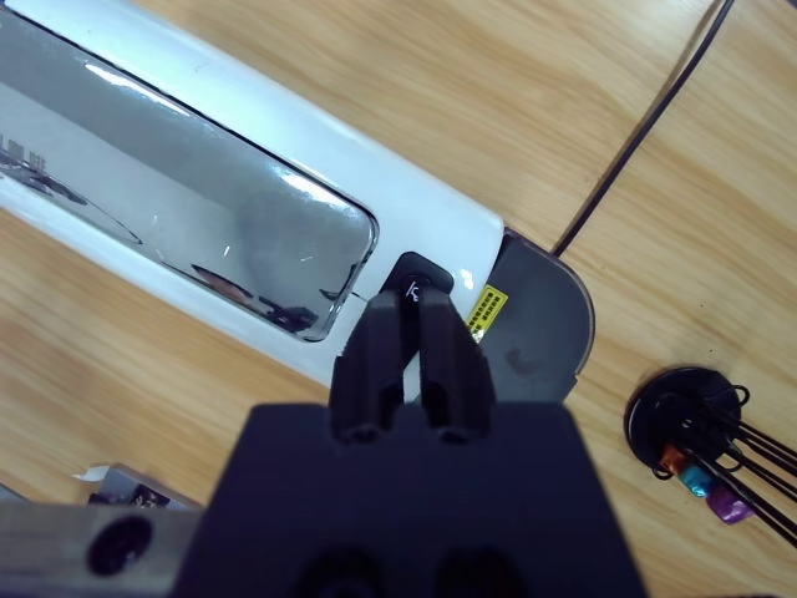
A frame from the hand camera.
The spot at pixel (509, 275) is 17 cm above the tabletop.
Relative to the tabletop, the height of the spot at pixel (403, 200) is 21 cm.
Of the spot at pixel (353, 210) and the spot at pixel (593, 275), the spot at pixel (593, 275) is lower.
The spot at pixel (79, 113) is 22 cm above the tabletop.
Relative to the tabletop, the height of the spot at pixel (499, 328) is 17 cm.
